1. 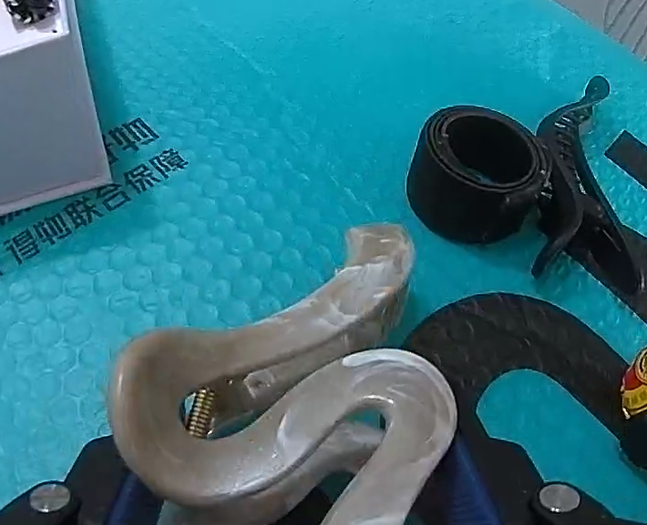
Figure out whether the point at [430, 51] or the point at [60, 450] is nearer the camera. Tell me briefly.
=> the point at [60, 450]
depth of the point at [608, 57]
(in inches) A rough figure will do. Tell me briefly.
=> Its depth is about 10 in.
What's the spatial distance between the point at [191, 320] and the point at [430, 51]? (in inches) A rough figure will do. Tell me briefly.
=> That's roughly 6 in.
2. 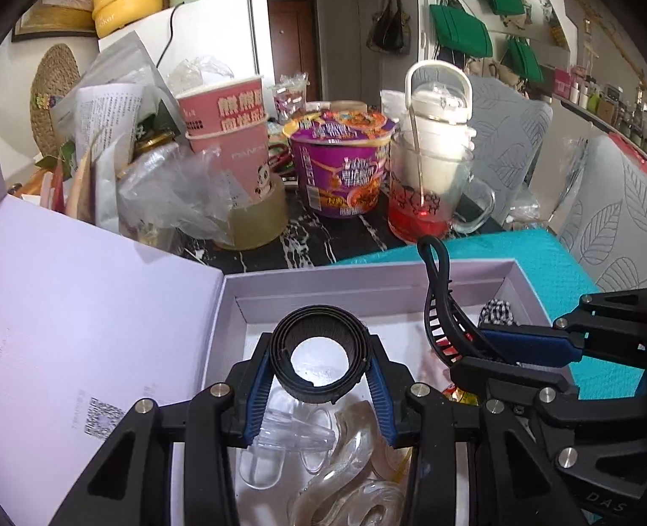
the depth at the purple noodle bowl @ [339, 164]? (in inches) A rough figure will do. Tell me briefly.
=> About 10 in from the camera.
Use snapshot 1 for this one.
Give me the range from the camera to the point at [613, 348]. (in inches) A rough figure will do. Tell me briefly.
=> About 6 in.
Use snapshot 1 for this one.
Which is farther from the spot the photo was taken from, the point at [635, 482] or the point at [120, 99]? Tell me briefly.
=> That's the point at [120, 99].
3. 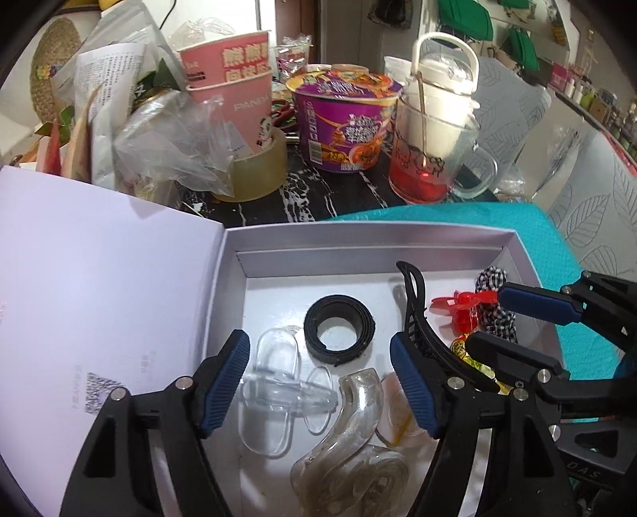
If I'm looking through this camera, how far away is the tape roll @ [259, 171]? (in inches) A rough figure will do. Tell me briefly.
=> 9 in from the camera.
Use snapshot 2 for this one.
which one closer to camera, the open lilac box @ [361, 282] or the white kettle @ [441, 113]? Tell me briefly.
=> The closer one is the open lilac box.
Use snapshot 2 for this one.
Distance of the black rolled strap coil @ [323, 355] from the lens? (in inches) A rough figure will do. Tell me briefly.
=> That's 7 in.
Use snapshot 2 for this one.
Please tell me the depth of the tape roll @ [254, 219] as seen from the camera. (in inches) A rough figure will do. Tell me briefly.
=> That's 11 in.
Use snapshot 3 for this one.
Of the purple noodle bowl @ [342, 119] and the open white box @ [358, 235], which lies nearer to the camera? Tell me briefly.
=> The open white box is nearer.
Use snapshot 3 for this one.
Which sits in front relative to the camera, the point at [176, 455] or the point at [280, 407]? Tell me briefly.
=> The nearer one is the point at [176, 455].
